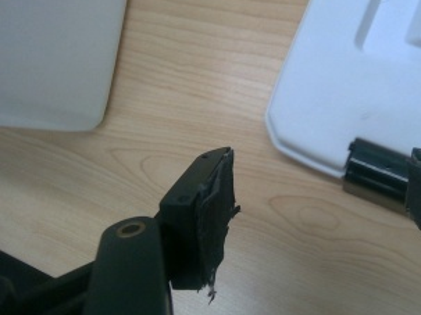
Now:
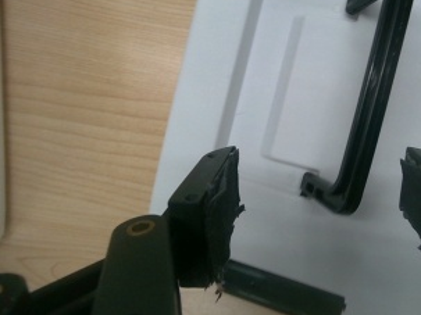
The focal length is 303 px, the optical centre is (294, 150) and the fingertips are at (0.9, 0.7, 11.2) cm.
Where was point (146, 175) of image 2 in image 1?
[262, 73]
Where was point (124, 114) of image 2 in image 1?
[246, 14]
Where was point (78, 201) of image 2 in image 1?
[182, 96]
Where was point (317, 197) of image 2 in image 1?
out of view
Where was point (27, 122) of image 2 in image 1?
[144, 19]
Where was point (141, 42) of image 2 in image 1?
out of view
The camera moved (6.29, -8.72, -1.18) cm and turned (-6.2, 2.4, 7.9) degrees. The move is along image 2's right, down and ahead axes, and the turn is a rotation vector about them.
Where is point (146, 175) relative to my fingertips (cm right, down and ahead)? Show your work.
Match in image 1: (262, 73)
Lens distortion: small
Without the rotation = (262, 73) rotated by (6.2, -2.4, -7.9) degrees = (235, 43)
Parallax in y = 43 - 175 = -132 px
Pixels from centre = 43 - 150 = -107 px
Depth = (focal length * move down - pixels from centre * move ahead) / parallax = (303 * (-8.72) - (-107) * (-1.18)) / (-132) = (-2642.16 - 126.26) / (-132) = -2768.42 / (-132) = 21.0 cm
Right of the camera = (x - centre x) * depth / focal length = (146 - 294) * 21.0 / 303 = -10.3 cm
Down from the camera = (y - centre y) * depth / focal length = (175 - 150) * 21.0 / 303 = 1.7 cm
Offset = (right, down, depth) - fingertips = (-10.3, 1.7, 21.0) - (0.9, 0.7, 11.2) = (-11.2, 1.0, 9.8) cm
Between the fingers? no
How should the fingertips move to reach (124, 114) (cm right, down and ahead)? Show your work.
Match in image 1: (246, 14)
Lens distortion: small
Without the rotation = (246, 14) rotated by (6.2, -2.4, -7.9) degrees = (208, -19)
Parallax in y = -19 - 114 = -133 px
Pixels from centre = -19 - 150 = -169 px
Depth = (focal length * move down - pixels from centre * move ahead) / parallax = (303 * (-8.72) - (-169) * (-1.18)) / (-133) = (-2642.16 - 199.42) / (-133) = -2841.58 / (-133) = 21.4 cm
Right of the camera = (x - centre x) * depth / focal length = (124 - 294) * 21.4 / 303 = -12.0 cm
Down from the camera = (y - centre y) * depth / focal length = (114 - 150) * 21.4 / 303 = -2.5 cm
Offset = (right, down, depth) - fingertips = (-12.0, -2.5, 21.4) - (0.9, 0.7, 11.2) = (-12.9, -3.2, 10.2) cm
Between the fingers? no
